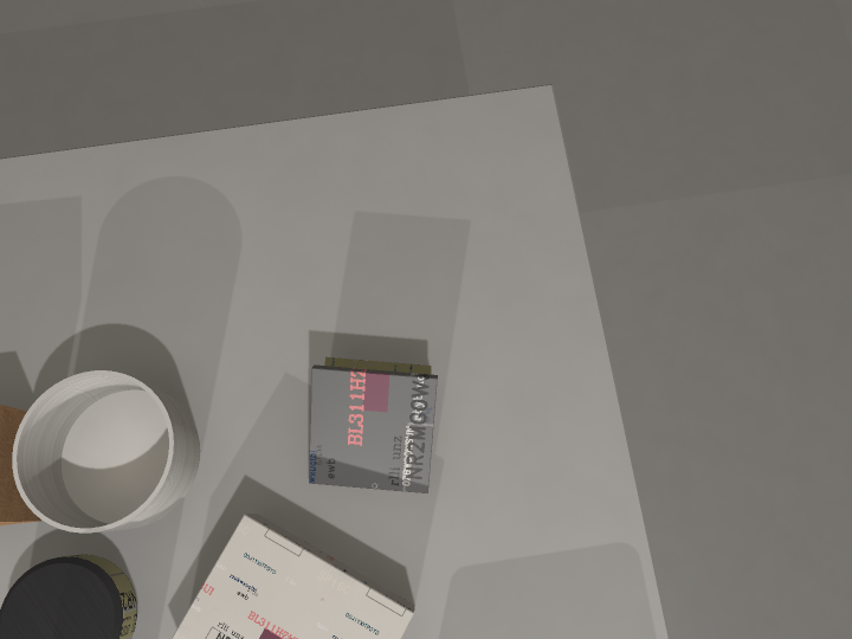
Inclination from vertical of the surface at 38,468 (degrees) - 1 deg
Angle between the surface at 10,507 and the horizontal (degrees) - 90 deg
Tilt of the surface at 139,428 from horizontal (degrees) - 0 deg
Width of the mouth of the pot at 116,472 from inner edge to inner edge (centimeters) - 10.2 cm
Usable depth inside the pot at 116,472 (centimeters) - 6.3 cm
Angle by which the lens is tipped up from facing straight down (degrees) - 14 deg
